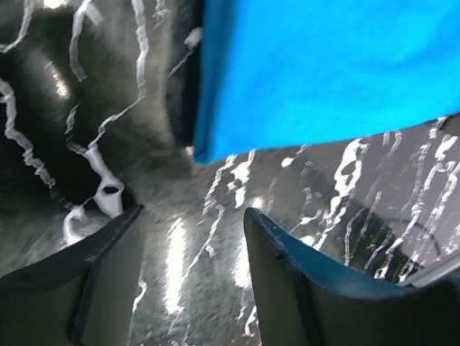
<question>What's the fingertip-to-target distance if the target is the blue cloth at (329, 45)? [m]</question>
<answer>The blue cloth at (329, 45) is located 0.089 metres from the end effector's fingertips.</answer>
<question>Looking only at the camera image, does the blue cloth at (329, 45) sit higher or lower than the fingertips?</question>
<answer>The blue cloth at (329, 45) is higher in the camera image.</answer>
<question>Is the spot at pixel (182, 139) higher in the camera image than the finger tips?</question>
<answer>Yes.</answer>
